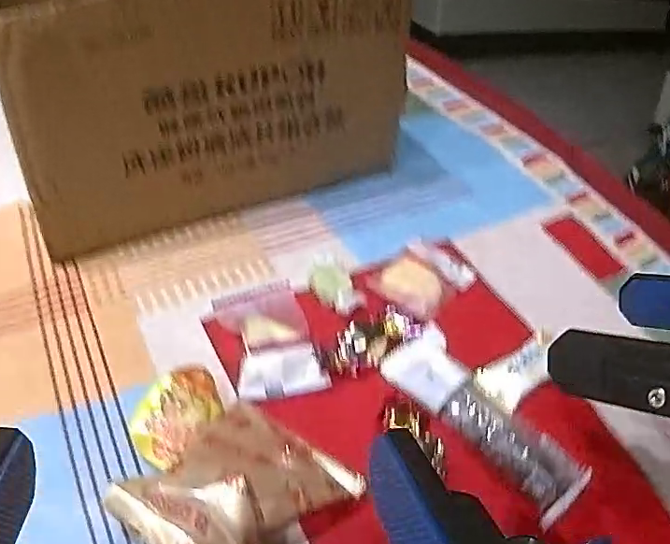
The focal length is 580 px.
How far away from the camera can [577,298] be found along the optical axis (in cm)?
32.2

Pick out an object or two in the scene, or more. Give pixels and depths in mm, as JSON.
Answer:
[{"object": "open brown cardboard box", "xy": [199, 74], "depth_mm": 271}, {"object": "crinkly gold-and-red snack packet", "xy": [235, 493], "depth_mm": 180}]

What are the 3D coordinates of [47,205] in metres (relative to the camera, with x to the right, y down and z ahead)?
(-0.148, -0.036, 0.270)

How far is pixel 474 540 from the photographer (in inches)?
3.34

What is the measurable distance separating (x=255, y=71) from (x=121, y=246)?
0.128 m

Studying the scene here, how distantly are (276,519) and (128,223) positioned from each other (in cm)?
19.2

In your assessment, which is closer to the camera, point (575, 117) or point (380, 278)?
point (380, 278)

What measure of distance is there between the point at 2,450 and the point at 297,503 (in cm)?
12.1

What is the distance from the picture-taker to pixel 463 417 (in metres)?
0.243

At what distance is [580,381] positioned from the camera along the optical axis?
148 millimetres

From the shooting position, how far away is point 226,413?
0.221 m

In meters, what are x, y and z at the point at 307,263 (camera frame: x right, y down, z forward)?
(-0.015, -0.005, 0.323)

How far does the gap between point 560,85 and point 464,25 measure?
54.6 centimetres

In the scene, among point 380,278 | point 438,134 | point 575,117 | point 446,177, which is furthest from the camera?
point 575,117

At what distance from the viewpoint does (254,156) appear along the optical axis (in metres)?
0.324

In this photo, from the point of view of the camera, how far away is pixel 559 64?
8.572 feet

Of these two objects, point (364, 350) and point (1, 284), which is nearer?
point (364, 350)

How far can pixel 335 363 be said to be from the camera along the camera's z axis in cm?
26.2
